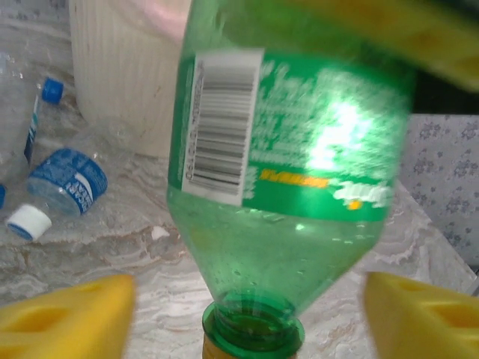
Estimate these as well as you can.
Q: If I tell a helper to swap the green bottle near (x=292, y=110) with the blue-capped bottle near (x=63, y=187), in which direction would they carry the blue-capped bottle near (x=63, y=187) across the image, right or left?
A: right
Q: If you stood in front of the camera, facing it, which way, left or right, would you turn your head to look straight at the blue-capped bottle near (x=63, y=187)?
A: right
